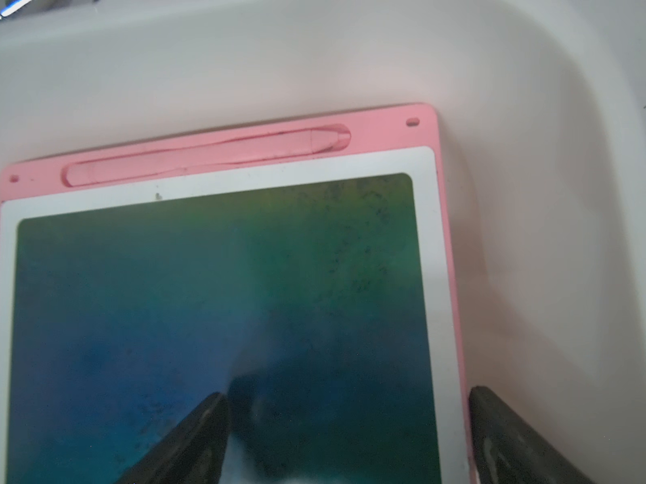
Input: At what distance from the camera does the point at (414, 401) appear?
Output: About 9 cm.
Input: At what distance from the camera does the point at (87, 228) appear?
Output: About 10 cm.
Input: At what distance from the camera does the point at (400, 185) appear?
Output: About 9 cm.
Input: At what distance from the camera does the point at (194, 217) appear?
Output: About 10 cm.
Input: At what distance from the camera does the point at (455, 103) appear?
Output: About 9 cm.
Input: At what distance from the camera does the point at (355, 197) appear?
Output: About 10 cm.
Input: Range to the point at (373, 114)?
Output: About 10 cm.
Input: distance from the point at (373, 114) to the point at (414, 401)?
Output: About 9 cm.
